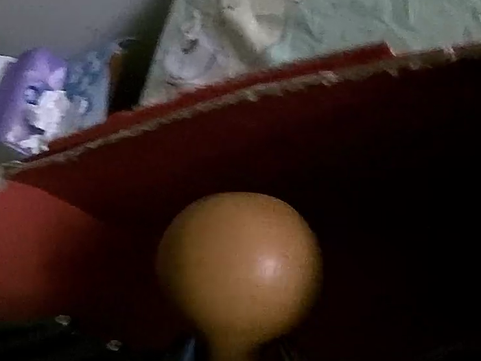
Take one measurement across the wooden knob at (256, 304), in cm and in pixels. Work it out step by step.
Actual span ≈ 3.3 cm
Edges: (189, 319), (317, 291)
Span in pixels = √((317 - 189)² + (319 - 291)²) = 131 px
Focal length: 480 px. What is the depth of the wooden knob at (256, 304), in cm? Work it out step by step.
Distance from the camera = focal length · actual span / span in pixels = 480 · 3.3 / 131 = 12.1 cm
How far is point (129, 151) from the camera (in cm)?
18.8
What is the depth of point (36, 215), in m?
0.27
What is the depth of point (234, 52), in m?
0.37
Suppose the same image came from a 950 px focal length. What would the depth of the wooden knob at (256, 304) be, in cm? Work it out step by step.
Distance from the camera = focal length · actual span / span in pixels = 950 · 3.3 / 131 = 23.9 cm
